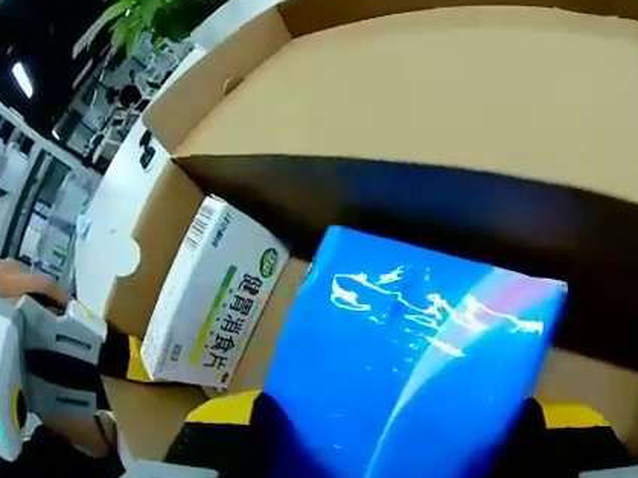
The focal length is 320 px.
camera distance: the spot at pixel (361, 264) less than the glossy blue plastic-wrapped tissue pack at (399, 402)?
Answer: no
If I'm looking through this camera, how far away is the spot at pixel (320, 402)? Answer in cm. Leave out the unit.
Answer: 10
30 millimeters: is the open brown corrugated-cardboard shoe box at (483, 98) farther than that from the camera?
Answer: yes
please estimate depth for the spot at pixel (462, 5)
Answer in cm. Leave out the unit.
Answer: 14
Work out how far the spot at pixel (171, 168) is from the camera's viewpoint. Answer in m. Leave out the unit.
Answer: 0.20
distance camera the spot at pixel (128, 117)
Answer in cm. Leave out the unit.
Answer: 424
